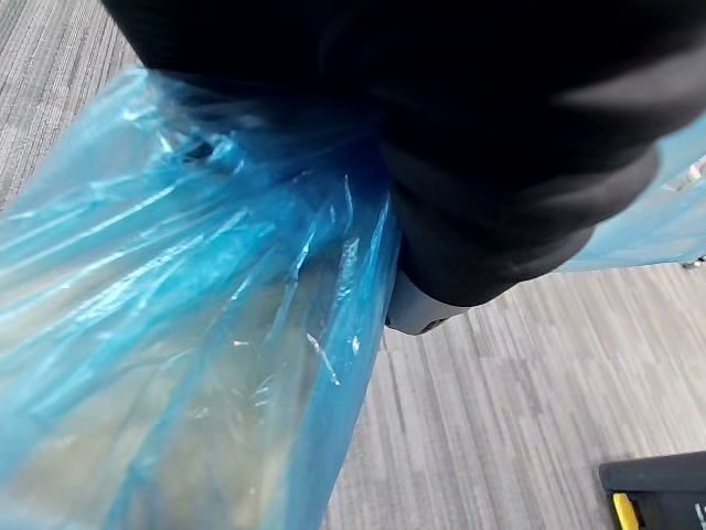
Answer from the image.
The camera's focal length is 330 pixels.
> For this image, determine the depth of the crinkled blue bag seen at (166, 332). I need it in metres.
0.105
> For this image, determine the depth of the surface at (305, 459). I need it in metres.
0.095
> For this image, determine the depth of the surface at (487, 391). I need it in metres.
0.964
